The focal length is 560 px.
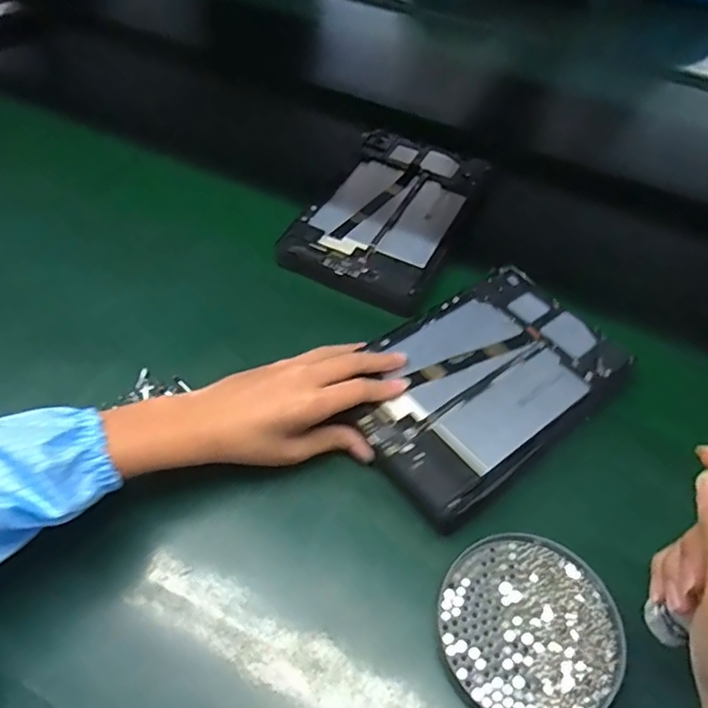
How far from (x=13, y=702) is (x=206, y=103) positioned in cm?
104.6

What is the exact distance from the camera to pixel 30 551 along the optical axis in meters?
0.382

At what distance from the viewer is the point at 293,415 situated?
15.58 inches

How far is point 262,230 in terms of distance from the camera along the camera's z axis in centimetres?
59.0

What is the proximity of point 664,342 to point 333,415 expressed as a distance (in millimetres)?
375

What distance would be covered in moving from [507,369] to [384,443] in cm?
13.2

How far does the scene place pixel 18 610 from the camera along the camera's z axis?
36.7 cm

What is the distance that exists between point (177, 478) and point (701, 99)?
960mm

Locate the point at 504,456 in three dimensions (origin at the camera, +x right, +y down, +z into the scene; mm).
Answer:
(109, 75, 410)

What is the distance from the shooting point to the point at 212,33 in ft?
3.468

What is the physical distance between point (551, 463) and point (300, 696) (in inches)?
9.86

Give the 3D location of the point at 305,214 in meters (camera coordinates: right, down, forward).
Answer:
(-0.051, -0.146, 0.593)

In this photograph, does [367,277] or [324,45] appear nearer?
[367,277]

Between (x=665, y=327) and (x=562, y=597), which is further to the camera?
(x=665, y=327)

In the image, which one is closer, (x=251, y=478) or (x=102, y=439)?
(x=102, y=439)

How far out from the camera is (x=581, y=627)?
36.1 centimetres

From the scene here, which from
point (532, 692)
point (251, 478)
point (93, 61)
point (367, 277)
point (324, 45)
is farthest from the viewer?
point (324, 45)

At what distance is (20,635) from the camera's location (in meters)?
0.361

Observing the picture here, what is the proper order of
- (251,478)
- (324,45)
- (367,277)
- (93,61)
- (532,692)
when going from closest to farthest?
1. (532,692)
2. (251,478)
3. (367,277)
4. (93,61)
5. (324,45)

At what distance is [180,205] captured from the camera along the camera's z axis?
23.10 inches

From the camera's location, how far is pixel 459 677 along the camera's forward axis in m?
0.345

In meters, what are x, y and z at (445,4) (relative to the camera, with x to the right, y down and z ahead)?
(0.173, -0.658, 1.065)

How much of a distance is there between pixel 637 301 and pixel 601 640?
38.4 centimetres
